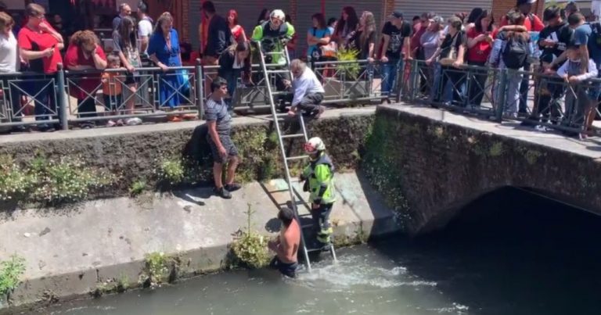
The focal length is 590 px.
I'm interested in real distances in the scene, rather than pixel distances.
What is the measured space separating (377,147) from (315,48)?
2523 mm

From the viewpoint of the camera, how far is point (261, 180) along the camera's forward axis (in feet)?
32.4

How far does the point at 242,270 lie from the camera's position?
887 centimetres

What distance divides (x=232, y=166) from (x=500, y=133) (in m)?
4.04

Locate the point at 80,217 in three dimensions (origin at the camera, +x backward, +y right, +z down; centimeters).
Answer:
(-843, -316, 87)

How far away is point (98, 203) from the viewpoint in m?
8.66

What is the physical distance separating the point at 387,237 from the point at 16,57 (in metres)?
6.50

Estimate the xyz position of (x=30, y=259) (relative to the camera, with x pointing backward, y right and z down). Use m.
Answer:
(-7.75, -3.56, 1.35)

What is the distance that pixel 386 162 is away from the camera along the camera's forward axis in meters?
10.5

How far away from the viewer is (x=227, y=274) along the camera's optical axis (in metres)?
8.76

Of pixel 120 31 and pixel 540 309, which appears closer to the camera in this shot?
pixel 540 309

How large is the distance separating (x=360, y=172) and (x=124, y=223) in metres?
4.31

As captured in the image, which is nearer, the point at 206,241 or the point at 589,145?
the point at 589,145

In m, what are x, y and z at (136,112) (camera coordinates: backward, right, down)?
(-9.34, -2.61, -0.71)

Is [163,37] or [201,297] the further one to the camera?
[163,37]

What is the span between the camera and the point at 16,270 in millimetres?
7516

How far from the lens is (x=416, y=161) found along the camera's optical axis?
9.88 m

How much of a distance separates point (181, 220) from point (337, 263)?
2513mm

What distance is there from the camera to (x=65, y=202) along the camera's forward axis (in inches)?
332

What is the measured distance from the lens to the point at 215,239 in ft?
28.9

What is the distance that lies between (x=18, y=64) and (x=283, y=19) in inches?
163
